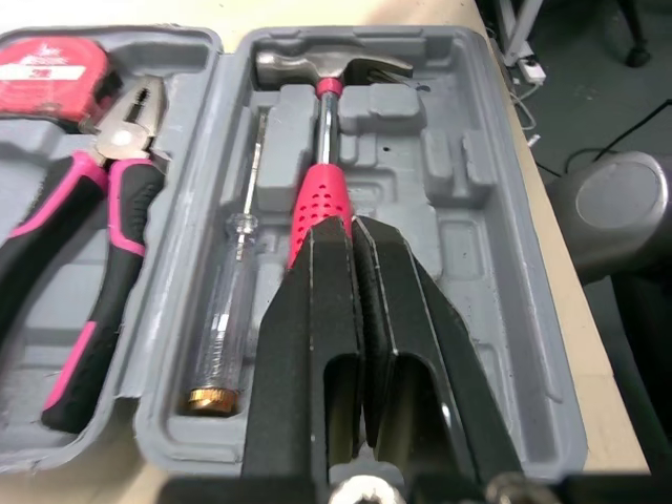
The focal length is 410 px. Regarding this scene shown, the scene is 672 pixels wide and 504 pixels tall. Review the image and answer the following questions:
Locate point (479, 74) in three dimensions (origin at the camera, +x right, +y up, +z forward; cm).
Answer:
(6.4, 7.9, 18.3)

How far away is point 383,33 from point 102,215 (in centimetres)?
14.8

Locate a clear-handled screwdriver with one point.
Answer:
[226,315]

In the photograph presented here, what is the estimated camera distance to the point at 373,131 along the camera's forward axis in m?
0.18

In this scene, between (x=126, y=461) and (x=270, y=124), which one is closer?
(x=126, y=461)

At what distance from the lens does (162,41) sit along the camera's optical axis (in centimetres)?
20.2

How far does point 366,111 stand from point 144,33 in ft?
0.41

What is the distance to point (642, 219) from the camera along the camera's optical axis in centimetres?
29.7

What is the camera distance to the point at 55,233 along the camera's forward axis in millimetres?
149

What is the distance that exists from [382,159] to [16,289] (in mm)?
144

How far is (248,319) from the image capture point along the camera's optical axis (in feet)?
0.45

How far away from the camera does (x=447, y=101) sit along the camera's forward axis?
0.645 feet

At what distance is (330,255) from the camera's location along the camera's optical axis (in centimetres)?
7.3

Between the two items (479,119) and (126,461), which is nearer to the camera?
(126,461)

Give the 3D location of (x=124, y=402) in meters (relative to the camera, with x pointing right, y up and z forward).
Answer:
(-0.060, -0.043, 0.116)

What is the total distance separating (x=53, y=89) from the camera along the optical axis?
18.3 centimetres

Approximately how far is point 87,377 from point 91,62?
15.3 centimetres
